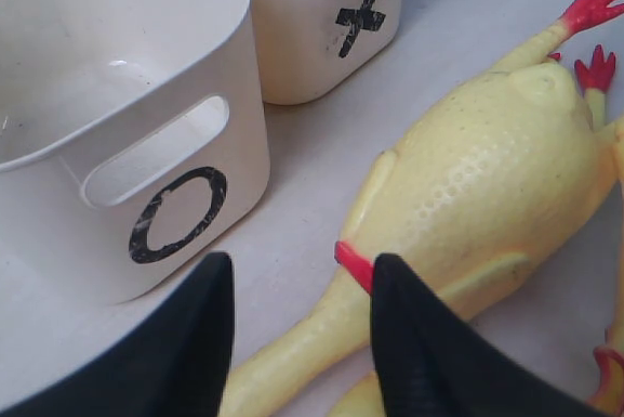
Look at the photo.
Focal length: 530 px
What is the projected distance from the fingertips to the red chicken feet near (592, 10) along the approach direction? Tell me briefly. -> Roughly 205 millimeters ahead of the tips.
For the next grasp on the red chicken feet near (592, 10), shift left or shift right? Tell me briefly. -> Going by the photo, right.
